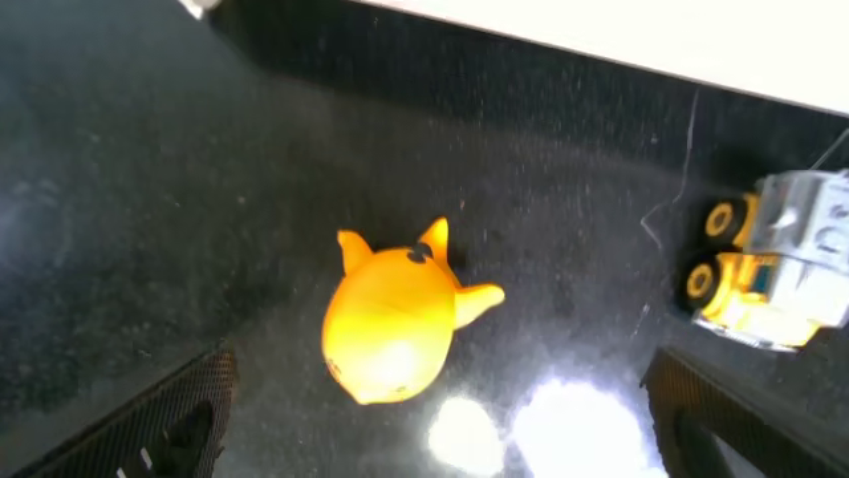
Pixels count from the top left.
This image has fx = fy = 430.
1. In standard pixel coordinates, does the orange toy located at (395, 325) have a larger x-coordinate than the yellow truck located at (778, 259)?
No
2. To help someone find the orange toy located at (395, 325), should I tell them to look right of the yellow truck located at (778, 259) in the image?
No
